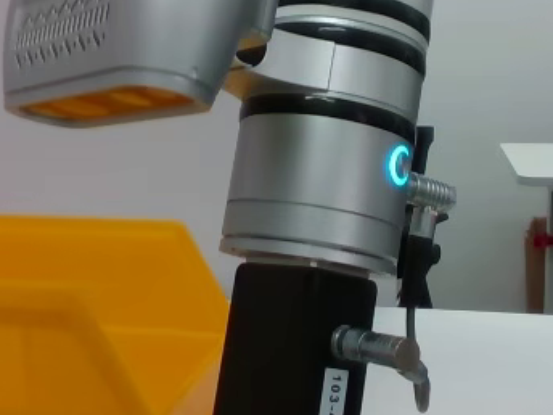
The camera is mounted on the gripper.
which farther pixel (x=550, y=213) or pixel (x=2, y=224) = pixel (x=550, y=213)
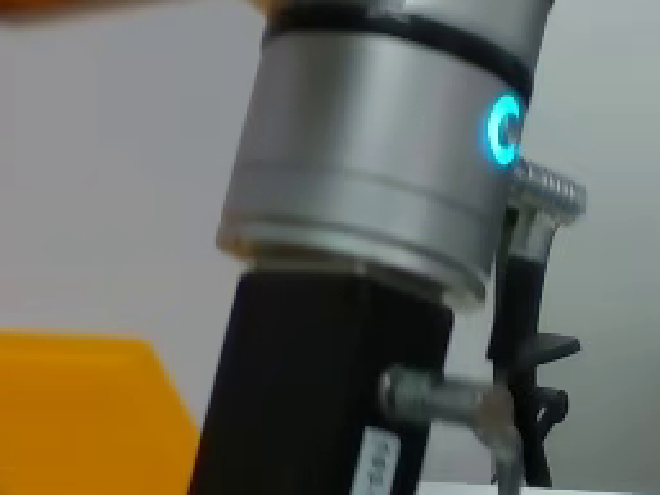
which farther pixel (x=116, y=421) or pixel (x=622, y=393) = pixel (x=622, y=393)
